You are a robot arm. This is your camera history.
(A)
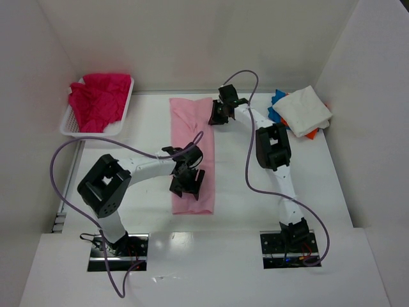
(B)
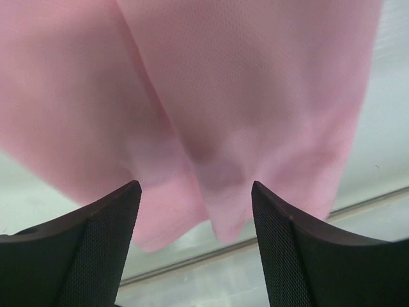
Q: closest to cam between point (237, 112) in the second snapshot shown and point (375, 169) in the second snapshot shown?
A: point (237, 112) in the second snapshot shown
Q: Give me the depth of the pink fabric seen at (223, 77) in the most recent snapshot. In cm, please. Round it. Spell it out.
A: twelve centimetres
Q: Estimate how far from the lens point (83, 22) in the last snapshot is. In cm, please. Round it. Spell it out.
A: nine centimetres
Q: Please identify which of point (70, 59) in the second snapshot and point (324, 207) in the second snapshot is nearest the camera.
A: point (70, 59) in the second snapshot
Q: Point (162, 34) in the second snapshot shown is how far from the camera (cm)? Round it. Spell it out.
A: ten centimetres
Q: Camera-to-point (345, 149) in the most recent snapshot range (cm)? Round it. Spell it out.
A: eighteen centimetres
